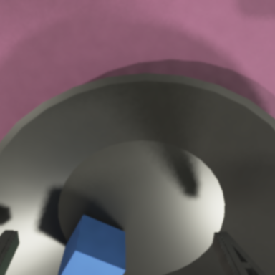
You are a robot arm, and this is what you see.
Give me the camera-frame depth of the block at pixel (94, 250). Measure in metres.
Roughly 0.134 metres
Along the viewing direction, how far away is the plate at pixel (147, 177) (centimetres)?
Roughly 14.7 centimetres
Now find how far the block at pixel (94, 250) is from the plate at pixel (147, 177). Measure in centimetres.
Roughly 4.6 centimetres
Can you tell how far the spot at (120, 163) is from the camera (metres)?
Roughly 0.143 metres
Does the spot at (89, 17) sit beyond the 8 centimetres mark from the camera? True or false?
True
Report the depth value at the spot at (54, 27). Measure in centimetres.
Roughly 12.0 centimetres
